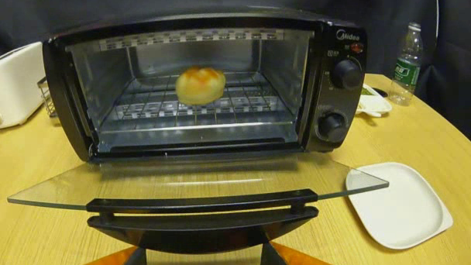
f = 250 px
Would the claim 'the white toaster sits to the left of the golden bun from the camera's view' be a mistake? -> no
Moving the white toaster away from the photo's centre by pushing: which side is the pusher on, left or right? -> right
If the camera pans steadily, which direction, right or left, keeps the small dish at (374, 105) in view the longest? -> right
